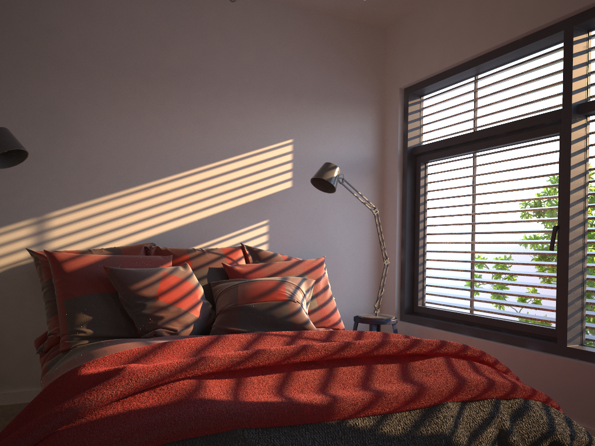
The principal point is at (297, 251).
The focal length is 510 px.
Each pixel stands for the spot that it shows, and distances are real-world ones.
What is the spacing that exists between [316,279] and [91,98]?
1.92 metres

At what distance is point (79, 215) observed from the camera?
11.1 ft

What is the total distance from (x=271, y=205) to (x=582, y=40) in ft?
7.46

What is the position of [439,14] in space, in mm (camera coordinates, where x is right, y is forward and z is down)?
(1061, 3841, -1767)

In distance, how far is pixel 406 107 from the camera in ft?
14.0

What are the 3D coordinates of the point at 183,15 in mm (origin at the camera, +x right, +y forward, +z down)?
(-810, 3670, -1680)

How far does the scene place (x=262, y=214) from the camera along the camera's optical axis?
396 cm

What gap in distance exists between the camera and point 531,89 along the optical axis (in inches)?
130

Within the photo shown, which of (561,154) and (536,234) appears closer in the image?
(561,154)

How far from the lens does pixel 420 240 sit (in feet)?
13.9

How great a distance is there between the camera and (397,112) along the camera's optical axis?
4292 millimetres

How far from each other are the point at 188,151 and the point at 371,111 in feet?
5.39

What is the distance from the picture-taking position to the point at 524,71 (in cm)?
336

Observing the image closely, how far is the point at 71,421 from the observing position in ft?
4.99

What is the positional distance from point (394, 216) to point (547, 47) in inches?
64.8

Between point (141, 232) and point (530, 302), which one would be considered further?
point (141, 232)

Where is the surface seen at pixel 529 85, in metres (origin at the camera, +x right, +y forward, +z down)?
(1.50, 3.33, -1.08)

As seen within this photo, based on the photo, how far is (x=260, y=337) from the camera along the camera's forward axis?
2187 millimetres

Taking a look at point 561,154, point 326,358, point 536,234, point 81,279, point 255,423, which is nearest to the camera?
point 255,423

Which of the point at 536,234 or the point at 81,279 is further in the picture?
the point at 536,234

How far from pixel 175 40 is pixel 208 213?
1.24 metres

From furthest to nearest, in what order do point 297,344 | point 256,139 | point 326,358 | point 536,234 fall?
point 256,139
point 536,234
point 297,344
point 326,358

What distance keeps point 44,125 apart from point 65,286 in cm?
118
